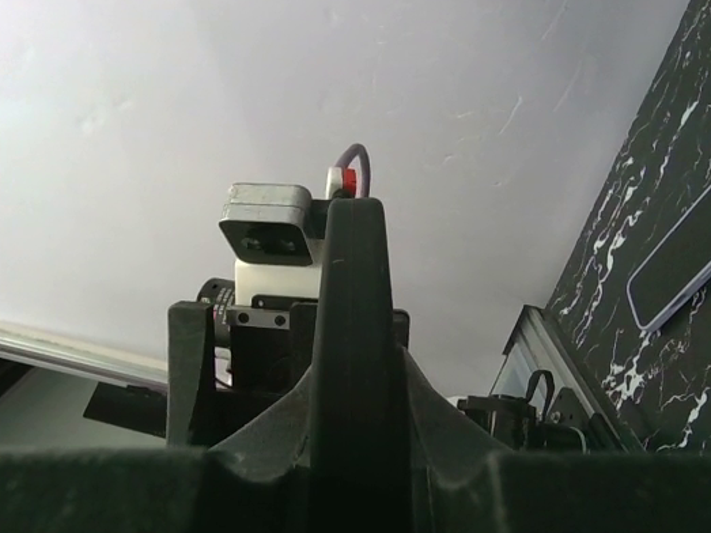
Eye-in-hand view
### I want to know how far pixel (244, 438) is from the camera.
around 9.3 cm

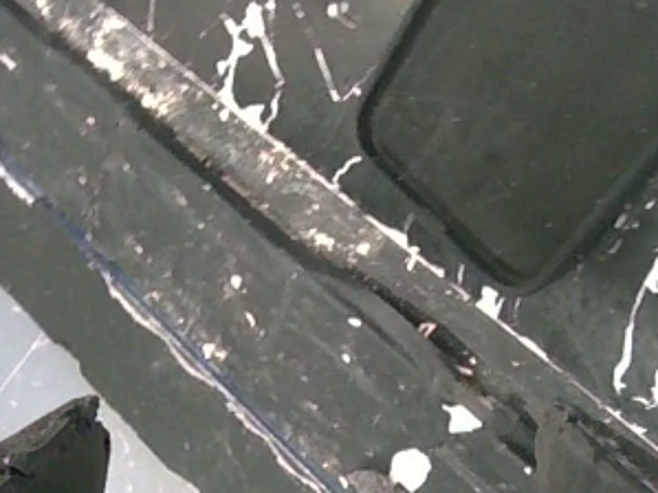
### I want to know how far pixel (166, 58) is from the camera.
around 30.8 cm

